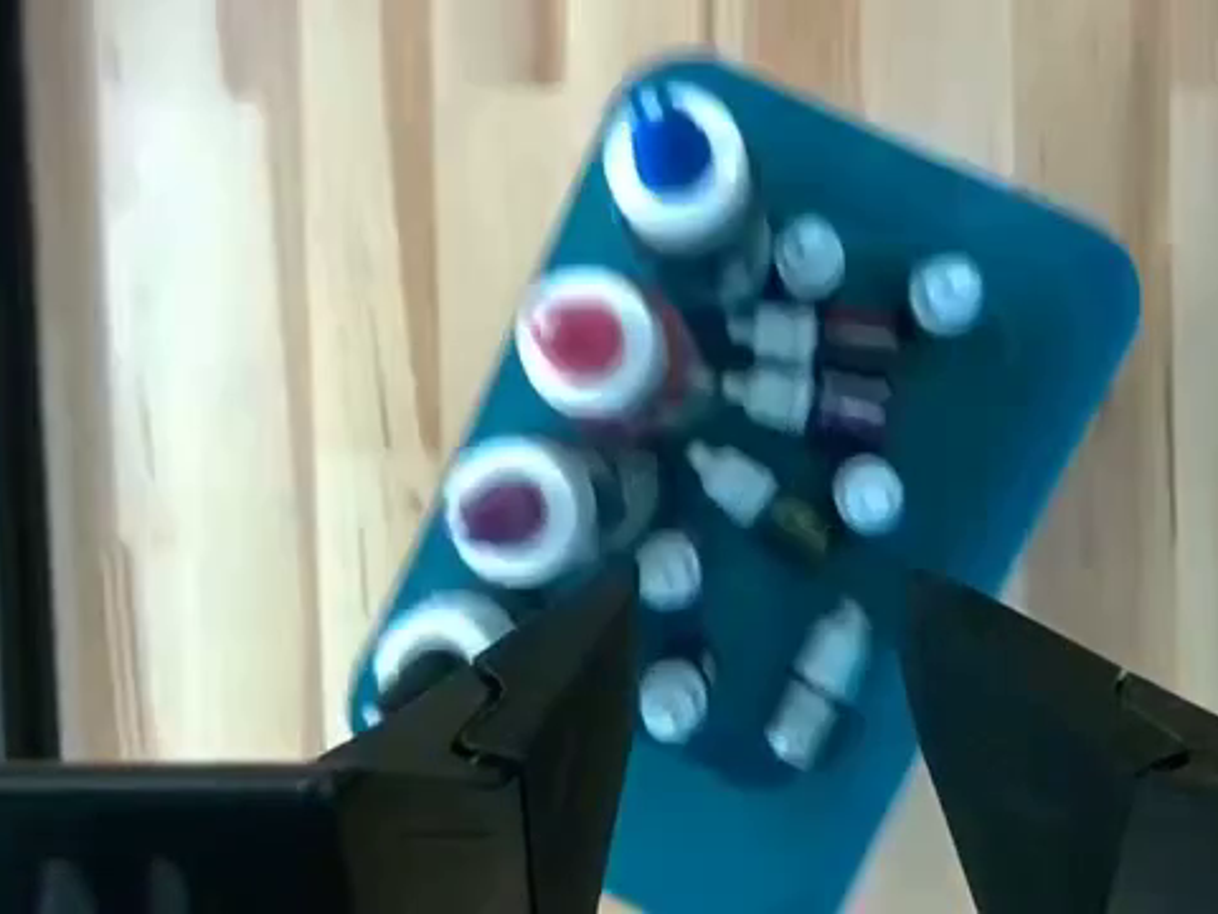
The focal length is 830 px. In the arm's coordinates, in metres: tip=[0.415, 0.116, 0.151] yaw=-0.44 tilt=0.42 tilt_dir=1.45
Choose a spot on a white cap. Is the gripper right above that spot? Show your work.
White cap: pixel (947, 283)
Where the gripper would land: (810, 553)
Error right in the picture: about 0.035 m
Error up in the picture: about 0.069 m
Picture right, in the arm's axes = (cos(yaw), sin(yaw)) = (cos(-0.44), sin(-0.44)) = (0.905, -0.426)
Picture up, in the arm's axes = (-sin(yaw), cos(yaw)) = (0.426, 0.905)
Move = error right * picture right + error up * picture up = 0.035 * (0.905, -0.426) + 0.069 * (0.426, 0.905) = (0.061, 0.048) m
Goal = tip + move = (0.415, 0.116) + (0.061, 0.048) = (0.476, 0.164) m
Length of the move = sqrt(0.061^2 + 0.048^2) = 0.078 m
Lined up (within 0.02 m)? 0.078 >= 0.02, so no
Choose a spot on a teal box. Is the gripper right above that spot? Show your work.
Teal box: pixel (744, 836)
Where the gripper would land: (810, 553)
Error right in the picture: about -0.018 m
Error up in the picture: about -0.076 m
Picture right, in the arm's axes = (cos(yaw), sin(yaw)) = (cos(-0.44), sin(-0.44)) = (0.905, -0.426)
Picture up, in the arm's axes = (-sin(yaw), cos(yaw)) = (0.426, 0.905)
Move = error right * picture right + error up * picture up = -0.018 * (0.905, -0.426) + (-0.076) * (0.426, 0.905) = (-0.049, -0.061) m
Goal = tip + move = (0.415, 0.116) + (-0.049, -0.061) = (0.366, 0.055) m
Length of the move = sqrt((-0.049)^2 + (-0.061)^2) = 0.078 m
Lined up (within 0.02 m)? 0.078 >= 0.02, so no
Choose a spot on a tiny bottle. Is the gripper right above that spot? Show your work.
Tiny bottle: pixel (772, 511)
Where the gripper would land: (810, 553)
Error right in the picture: about -0.011 m
Error up in the picture: about 0.012 m
Picture right, in the arm's axes = (cos(yaw), sin(yaw)) = (cos(-0.44), sin(-0.44)) = (0.905, -0.426)
Picture up, in the arm's axes = (-sin(yaw), cos(yaw)) = (0.426, 0.905)
Move = error right * picture right + error up * picture up = -0.011 * (0.905, -0.426) + 0.012 * (0.426, 0.905) = (-0.005, 0.016) m
Goal = tip + move = (0.415, 0.116) + (-0.005, 0.016) = (0.410, 0.132) m
Length of the move = sqrt((-0.005)^2 + 0.016^2) = 0.017 m
Lined up (within 0.02 m)? 0.017 < 0.02, so yes
